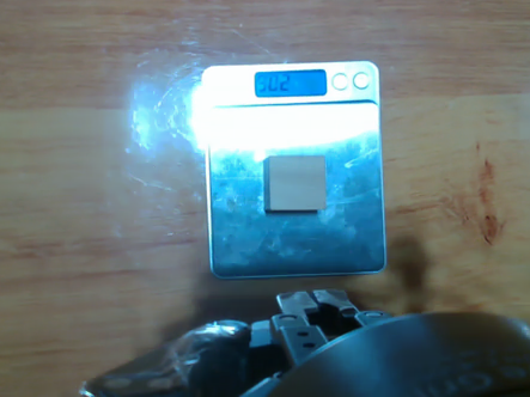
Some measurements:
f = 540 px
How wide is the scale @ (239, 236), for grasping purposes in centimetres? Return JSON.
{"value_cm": 10}

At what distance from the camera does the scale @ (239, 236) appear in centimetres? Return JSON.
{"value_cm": 32}

